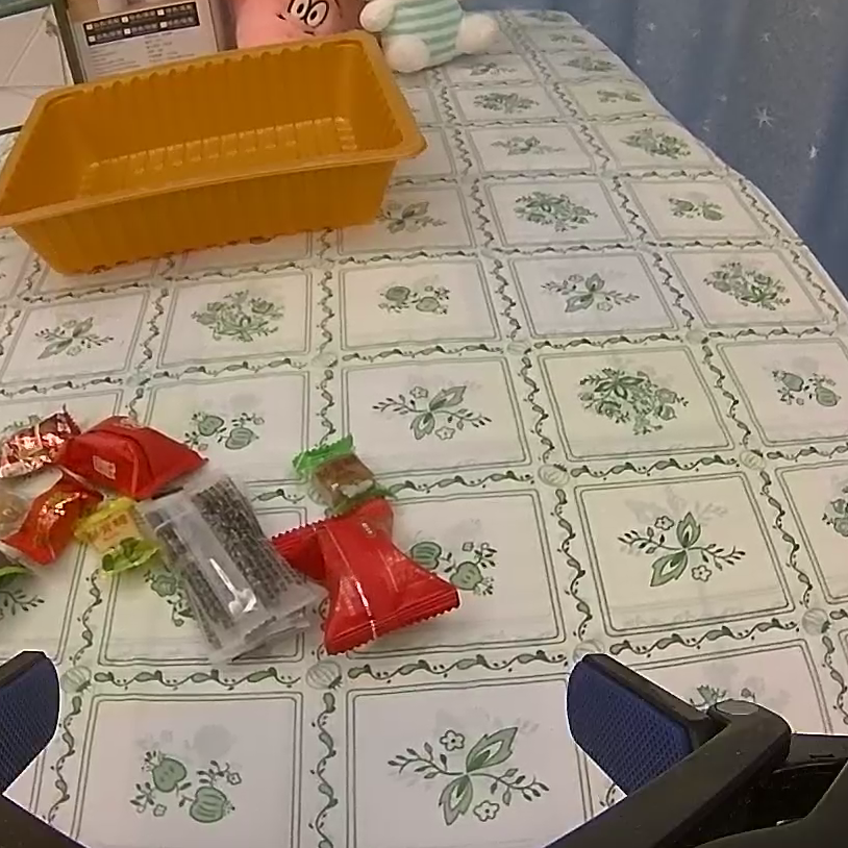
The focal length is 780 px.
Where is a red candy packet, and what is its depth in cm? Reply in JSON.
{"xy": [52, 517], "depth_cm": 33.5}
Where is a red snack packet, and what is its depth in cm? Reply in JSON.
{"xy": [381, 592], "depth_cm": 27.7}
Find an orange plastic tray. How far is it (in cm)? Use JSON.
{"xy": [238, 145], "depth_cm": 56.6}
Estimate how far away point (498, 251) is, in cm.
45.0
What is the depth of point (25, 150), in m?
0.489
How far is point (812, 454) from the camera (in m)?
0.320
